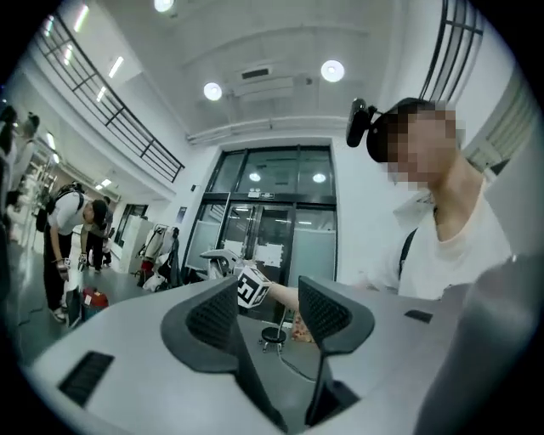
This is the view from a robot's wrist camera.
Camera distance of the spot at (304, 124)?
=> approx. 3281 millimetres
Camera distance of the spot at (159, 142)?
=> approx. 2882 millimetres
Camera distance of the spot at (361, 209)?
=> approx. 2324 millimetres
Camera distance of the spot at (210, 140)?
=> approx. 4019 millimetres
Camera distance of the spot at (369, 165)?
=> approx. 2644 millimetres
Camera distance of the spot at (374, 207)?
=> approx. 2268 millimetres
